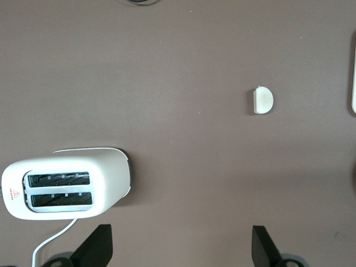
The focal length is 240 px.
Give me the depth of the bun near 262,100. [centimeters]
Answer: 56.4
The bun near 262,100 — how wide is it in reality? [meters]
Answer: 0.048
